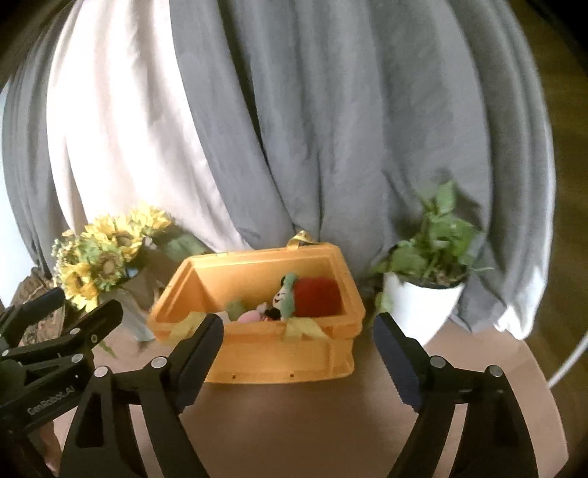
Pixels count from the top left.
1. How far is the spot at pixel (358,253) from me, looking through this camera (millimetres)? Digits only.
414
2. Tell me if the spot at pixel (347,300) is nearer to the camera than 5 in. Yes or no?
no
